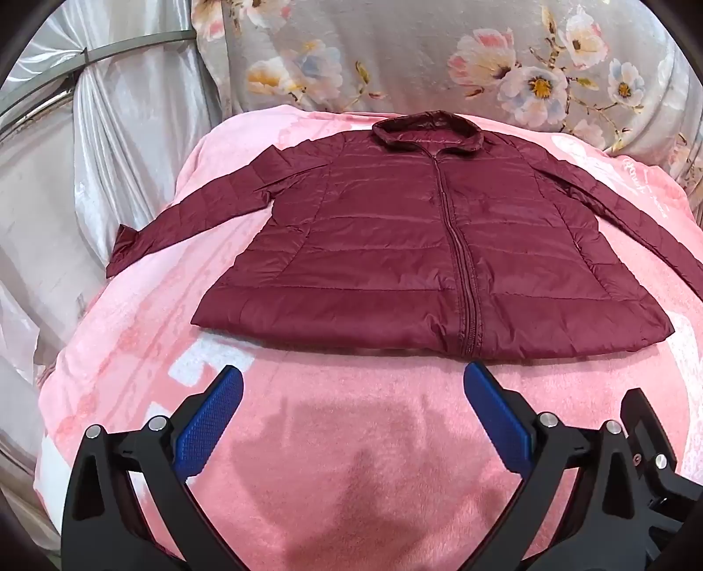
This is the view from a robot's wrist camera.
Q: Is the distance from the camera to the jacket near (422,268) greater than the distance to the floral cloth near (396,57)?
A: No.
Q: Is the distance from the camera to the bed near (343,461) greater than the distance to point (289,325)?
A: No.
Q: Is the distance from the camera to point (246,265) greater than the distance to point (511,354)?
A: Yes.
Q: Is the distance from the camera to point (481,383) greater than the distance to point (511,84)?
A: No.
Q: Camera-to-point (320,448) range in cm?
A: Approx. 17.5cm.
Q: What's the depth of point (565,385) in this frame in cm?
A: Approx. 16.5cm.
